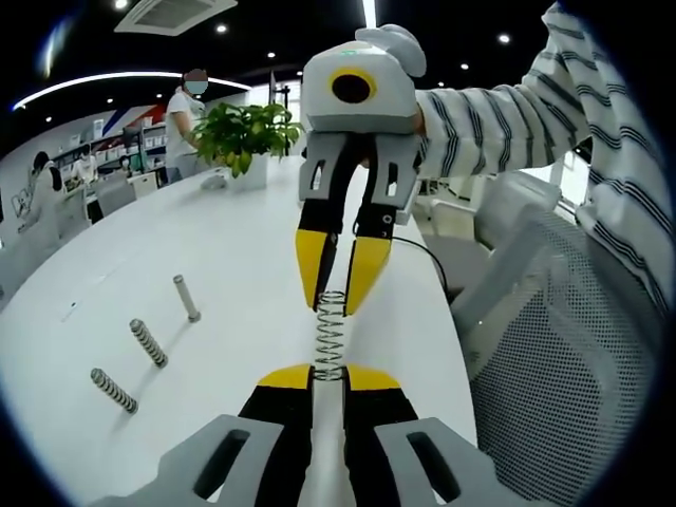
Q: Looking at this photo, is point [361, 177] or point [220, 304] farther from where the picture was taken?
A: Point [361, 177]
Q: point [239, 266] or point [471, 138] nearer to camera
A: Point [471, 138]
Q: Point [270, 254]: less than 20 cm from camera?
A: No
